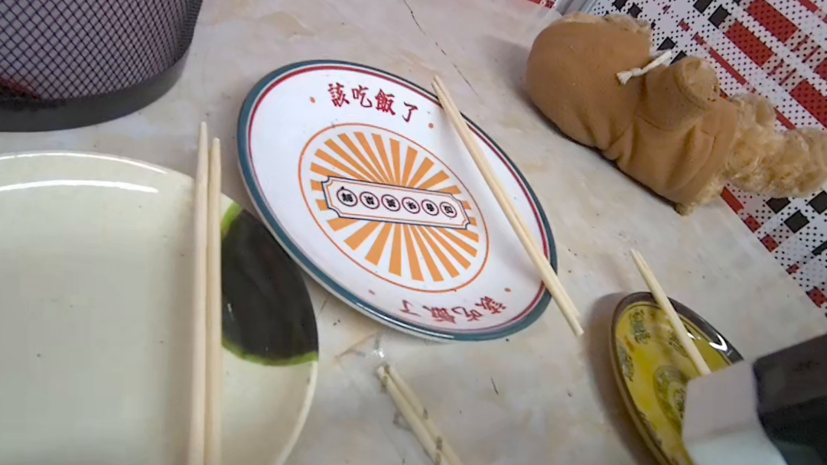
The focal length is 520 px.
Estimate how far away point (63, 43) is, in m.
0.212
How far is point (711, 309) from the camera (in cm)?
44.2
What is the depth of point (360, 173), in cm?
31.1
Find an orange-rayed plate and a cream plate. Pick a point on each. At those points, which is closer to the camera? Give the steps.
Orange-rayed plate: at (275, 134), depth: about 28.3 cm
Cream plate: at (2, 300), depth: about 17.4 cm
Compare the depths: 17.4 < 28.3
Closer to the camera: cream plate
